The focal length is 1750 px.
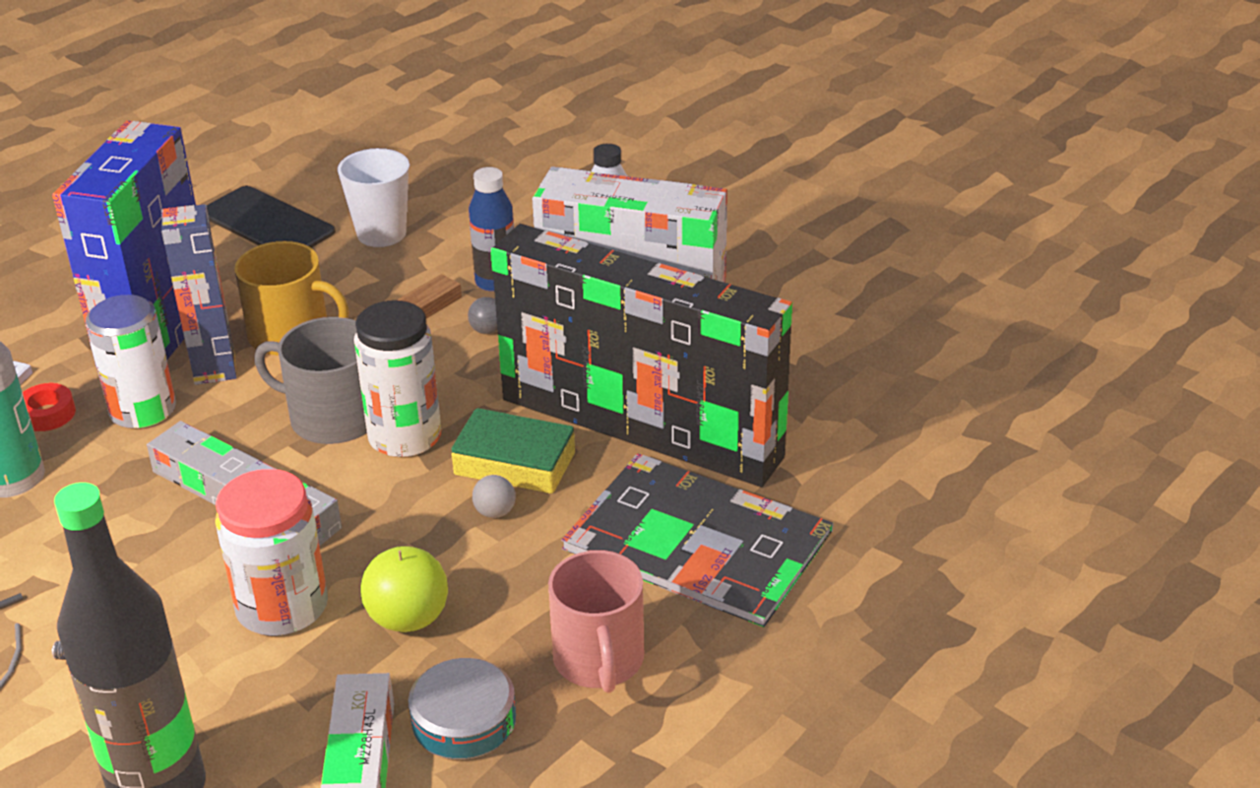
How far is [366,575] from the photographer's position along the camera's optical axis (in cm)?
148.7

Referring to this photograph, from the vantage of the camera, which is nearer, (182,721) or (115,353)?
(182,721)

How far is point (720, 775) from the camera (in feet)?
4.53

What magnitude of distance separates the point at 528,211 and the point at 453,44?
450mm

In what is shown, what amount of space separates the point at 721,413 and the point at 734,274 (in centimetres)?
35.0

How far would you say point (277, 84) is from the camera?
2310 millimetres

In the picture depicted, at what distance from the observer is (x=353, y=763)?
134.5cm

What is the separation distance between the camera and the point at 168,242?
66.44 inches

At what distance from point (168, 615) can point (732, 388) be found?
541 millimetres

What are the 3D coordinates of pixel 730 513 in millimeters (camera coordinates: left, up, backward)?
(-93, -110, -1606)

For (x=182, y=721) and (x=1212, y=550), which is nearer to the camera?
(x=182, y=721)

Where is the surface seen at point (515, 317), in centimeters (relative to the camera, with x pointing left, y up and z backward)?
(11.1, 7.4, -168.8)

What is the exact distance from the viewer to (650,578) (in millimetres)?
1551

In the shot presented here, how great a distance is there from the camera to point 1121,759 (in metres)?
1.39

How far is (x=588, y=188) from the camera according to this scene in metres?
1.68

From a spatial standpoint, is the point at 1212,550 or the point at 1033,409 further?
the point at 1033,409

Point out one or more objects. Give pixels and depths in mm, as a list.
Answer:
- jar (271,552): 1444 mm
- book (702,538): 1580 mm

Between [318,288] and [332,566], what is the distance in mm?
352
